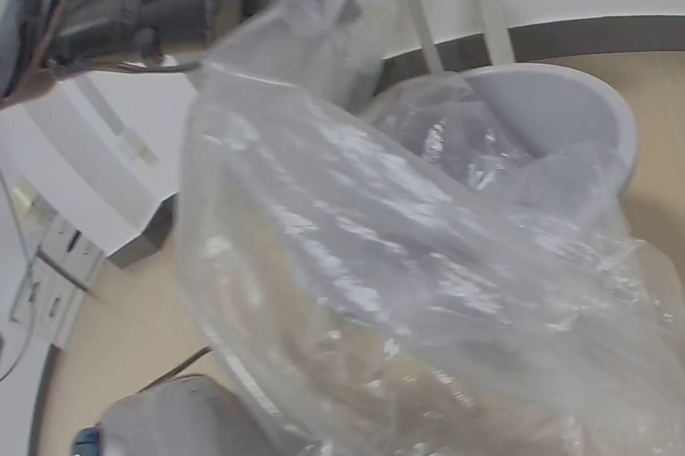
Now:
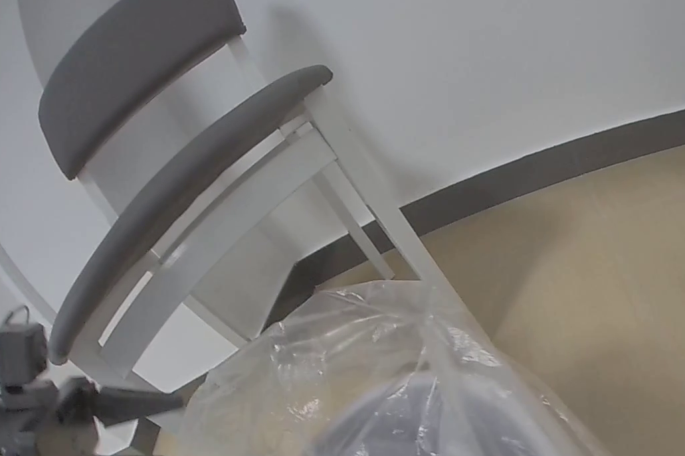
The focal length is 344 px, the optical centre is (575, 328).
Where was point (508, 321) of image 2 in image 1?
hidden
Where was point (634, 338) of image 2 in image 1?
[671, 175]
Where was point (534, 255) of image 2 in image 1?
hidden
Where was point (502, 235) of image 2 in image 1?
hidden
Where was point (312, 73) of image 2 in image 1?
out of view
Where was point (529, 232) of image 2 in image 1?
hidden
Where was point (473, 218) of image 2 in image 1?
[538, 63]
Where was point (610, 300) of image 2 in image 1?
[656, 144]
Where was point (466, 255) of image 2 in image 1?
hidden
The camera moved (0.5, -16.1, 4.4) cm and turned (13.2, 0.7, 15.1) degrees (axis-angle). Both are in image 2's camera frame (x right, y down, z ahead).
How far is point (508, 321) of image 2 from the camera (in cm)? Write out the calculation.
In image 1: hidden, so can't triangulate
Estimated depth ~ 56.9 cm
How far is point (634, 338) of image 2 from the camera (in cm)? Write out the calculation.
In image 1: (671, 175)
Lens distortion: too large to triangulate
Estimated depth ~ 49.0 cm
